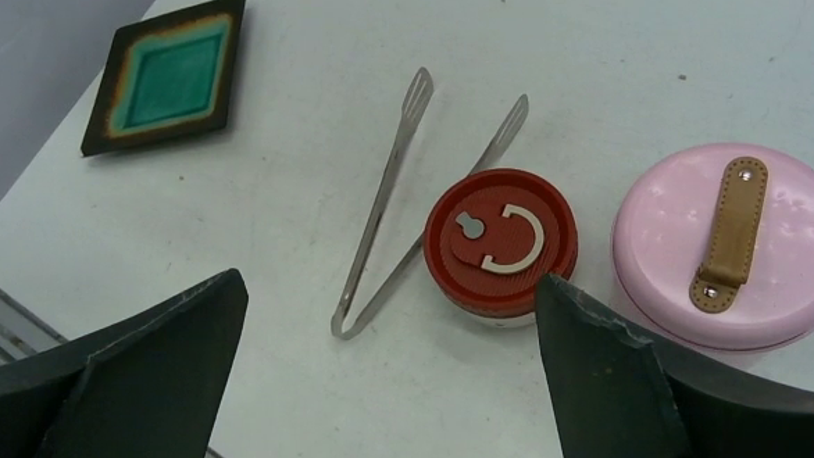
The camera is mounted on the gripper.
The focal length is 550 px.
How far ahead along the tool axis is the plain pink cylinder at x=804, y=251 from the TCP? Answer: 6.7 cm more.
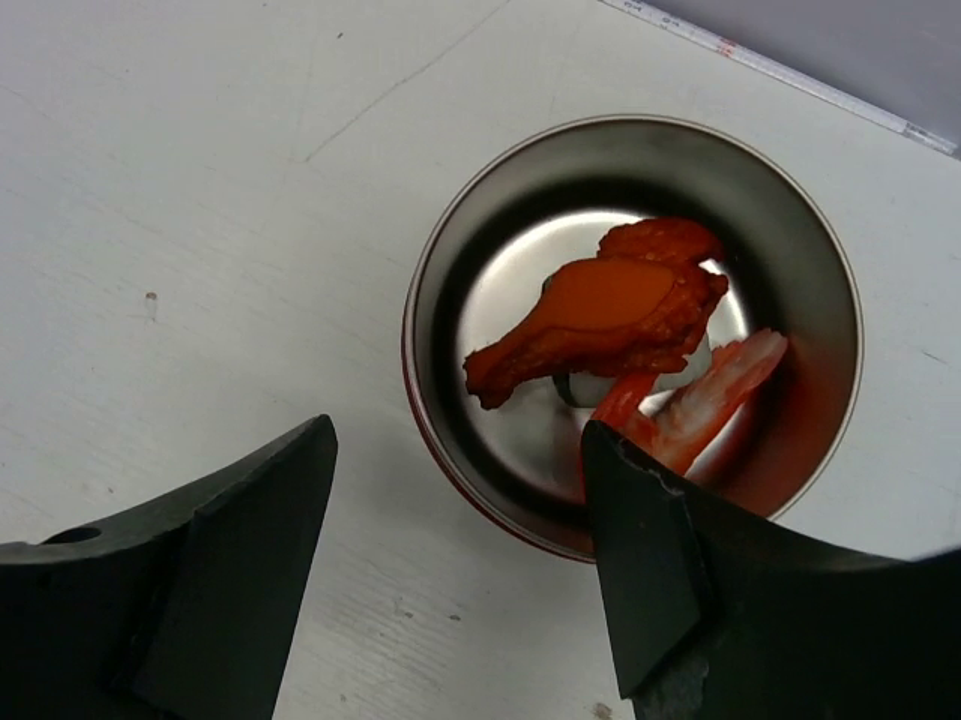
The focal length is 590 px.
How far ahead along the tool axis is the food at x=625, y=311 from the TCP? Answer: 2.0 cm more.
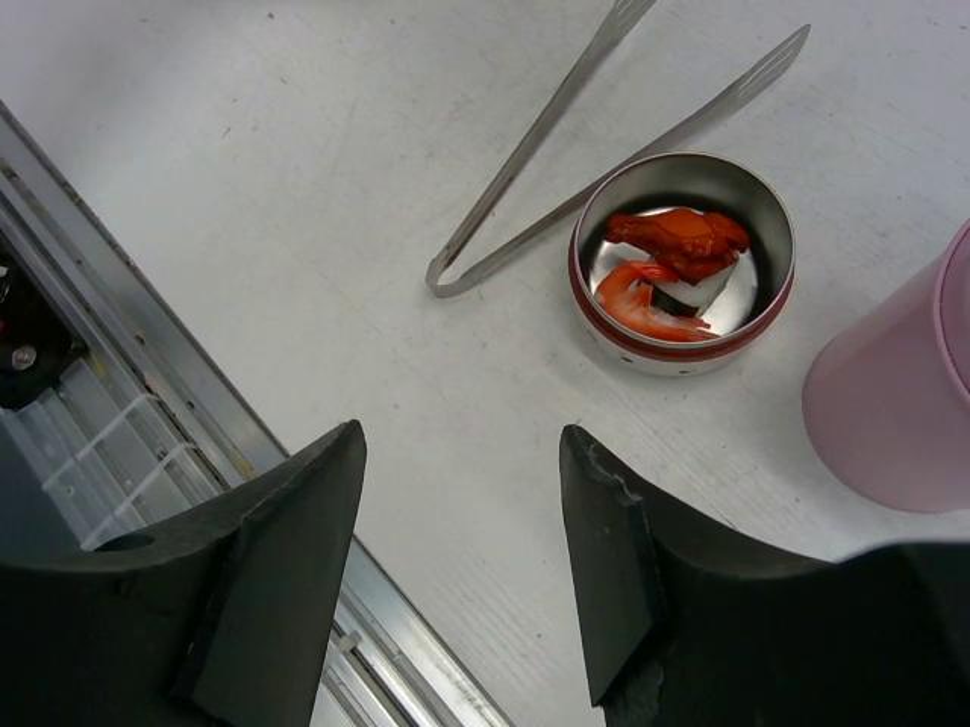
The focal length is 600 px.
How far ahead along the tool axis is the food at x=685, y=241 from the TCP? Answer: 15.8 cm more.
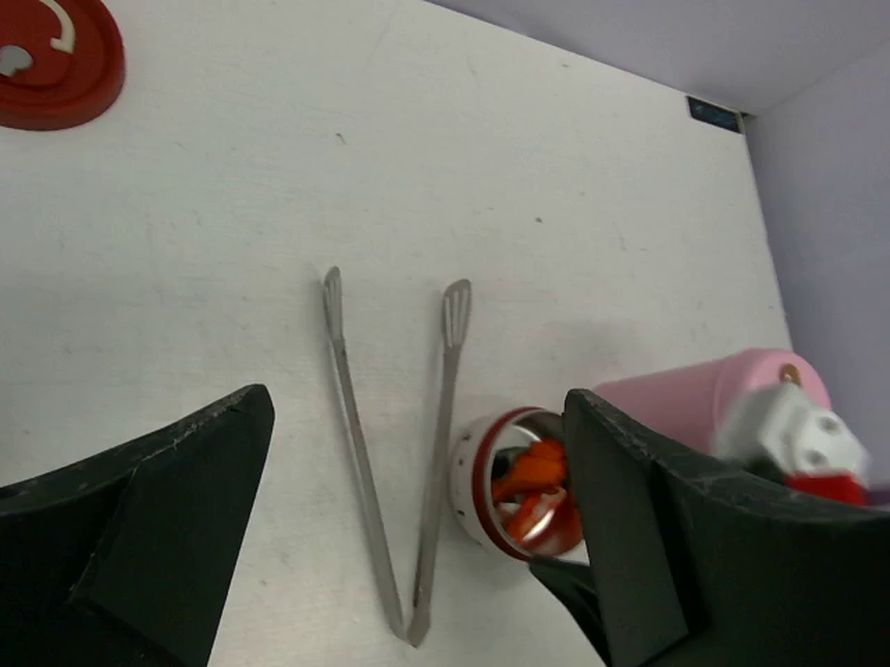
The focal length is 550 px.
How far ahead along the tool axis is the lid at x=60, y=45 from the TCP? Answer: 29.2 cm more.
